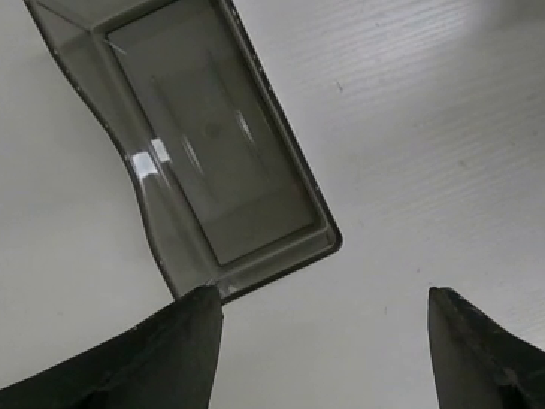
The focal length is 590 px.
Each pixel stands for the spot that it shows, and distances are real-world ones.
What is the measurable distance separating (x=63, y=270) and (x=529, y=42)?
284mm

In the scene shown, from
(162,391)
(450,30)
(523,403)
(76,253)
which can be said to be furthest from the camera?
(76,253)

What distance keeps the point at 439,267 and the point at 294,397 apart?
11.1cm

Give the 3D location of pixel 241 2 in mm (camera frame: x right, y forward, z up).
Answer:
(-16, 319, 107)

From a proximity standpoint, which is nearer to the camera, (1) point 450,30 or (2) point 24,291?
(1) point 450,30

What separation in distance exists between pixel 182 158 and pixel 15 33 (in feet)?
0.35

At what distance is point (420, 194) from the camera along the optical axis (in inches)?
12.48

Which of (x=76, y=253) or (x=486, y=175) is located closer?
(x=486, y=175)

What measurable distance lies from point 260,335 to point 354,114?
0.437 ft

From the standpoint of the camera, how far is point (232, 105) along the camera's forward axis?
32.2cm

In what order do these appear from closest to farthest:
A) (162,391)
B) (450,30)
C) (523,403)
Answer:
(523,403) < (162,391) < (450,30)

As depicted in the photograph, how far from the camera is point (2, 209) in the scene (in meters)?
0.34

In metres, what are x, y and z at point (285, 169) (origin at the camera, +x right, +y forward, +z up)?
(0.008, 0.322, 0.019)

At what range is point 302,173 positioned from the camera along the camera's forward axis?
0.32m

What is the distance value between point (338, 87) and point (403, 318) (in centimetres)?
13.3

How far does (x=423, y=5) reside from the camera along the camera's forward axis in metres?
0.31

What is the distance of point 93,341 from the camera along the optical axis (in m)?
0.34

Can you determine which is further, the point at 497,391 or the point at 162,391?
the point at 162,391

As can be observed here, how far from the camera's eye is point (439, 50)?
1.022 ft

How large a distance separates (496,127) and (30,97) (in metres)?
0.25

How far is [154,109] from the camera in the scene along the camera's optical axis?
0.33 meters

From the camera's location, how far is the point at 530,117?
309 millimetres

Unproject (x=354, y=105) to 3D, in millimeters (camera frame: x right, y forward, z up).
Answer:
(45, 317, 54)
